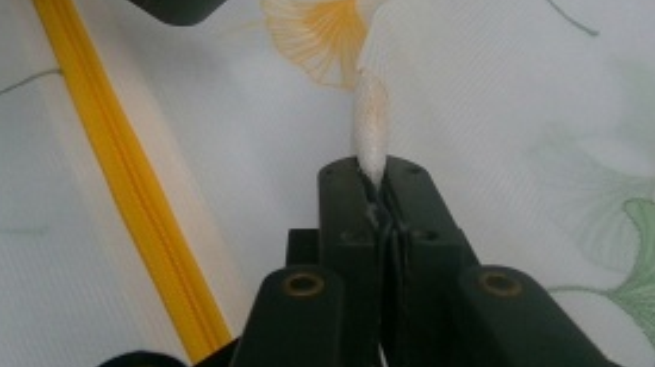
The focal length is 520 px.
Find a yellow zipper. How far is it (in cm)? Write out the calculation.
Location: (139, 194)
Opposite edges: (103, 167), (142, 149)
Size in pixels = sqrt((142 - 103)^2 + (167 - 149)^2) = 43 px
Physical size ≈ 1.2 cm
Distance from the camera = focal length * physical size / size in pixels = 520 * 1.2 / 43 = 14.5 cm
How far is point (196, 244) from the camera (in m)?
0.138
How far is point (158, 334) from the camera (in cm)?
12.8
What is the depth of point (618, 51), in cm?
16.5
